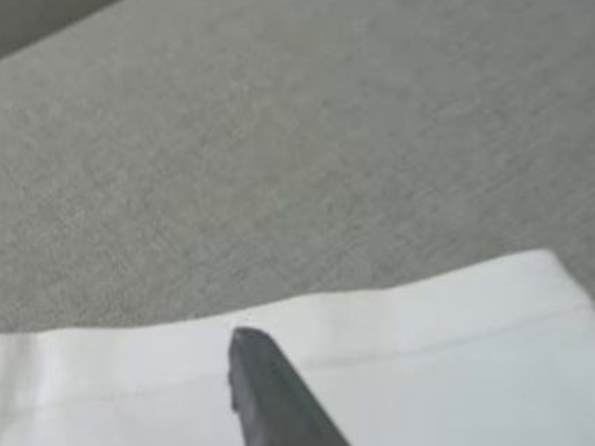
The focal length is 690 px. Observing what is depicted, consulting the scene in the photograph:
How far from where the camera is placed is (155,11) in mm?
228

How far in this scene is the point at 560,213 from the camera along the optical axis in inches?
7.53

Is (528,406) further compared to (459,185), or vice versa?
(459,185)

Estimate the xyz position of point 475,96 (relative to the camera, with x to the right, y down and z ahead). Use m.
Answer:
(0.045, -0.034, 0.210)

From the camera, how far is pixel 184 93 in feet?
0.668

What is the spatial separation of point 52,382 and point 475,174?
4.64 inches

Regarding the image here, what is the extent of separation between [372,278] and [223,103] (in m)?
0.067

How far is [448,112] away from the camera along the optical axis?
0.675 ft

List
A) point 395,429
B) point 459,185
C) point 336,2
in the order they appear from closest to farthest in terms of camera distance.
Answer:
point 395,429 → point 459,185 → point 336,2

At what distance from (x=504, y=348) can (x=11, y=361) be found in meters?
0.110

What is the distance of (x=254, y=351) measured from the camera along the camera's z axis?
0.320ft

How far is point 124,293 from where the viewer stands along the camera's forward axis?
0.163 meters

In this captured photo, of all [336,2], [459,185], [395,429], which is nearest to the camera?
[395,429]

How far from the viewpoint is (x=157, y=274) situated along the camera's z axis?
167 millimetres

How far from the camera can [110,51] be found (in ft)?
0.705

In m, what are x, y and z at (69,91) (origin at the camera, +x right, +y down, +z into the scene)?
(-0.067, -0.041, 0.202)

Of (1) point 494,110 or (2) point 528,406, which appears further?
(1) point 494,110

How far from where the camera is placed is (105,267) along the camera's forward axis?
166mm

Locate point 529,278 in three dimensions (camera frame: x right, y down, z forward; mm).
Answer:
(51, 13, 178)

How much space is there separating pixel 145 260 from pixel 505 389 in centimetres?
8.5

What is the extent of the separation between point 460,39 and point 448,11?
0.042 feet

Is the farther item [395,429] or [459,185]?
[459,185]

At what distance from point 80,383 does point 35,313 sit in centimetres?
2.3
